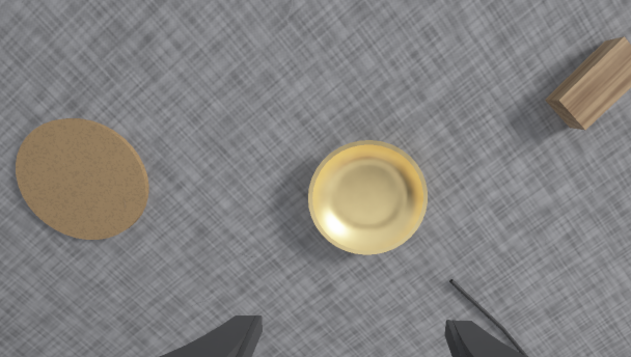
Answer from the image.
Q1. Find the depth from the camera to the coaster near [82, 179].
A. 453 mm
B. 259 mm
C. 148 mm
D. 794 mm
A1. B.

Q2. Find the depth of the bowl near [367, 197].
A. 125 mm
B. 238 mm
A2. B.

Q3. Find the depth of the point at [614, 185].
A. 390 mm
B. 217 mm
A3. B.

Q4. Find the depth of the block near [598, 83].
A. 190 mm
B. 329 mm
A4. A.

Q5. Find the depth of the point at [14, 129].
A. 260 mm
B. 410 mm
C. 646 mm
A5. A.

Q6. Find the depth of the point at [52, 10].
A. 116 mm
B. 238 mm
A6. B.

